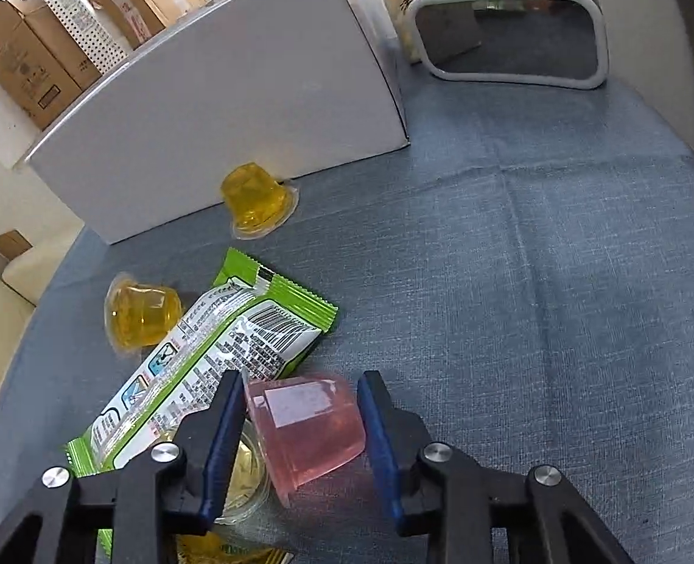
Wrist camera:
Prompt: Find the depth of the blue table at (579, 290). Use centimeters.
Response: Around 12 centimetres

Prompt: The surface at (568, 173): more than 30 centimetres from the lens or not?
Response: Nope

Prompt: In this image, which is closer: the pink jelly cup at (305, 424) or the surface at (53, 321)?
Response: The pink jelly cup at (305, 424)

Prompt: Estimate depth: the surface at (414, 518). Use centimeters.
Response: Around 7 centimetres

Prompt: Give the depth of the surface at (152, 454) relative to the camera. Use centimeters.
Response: Around 7 centimetres

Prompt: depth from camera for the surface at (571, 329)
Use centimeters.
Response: Around 11 centimetres

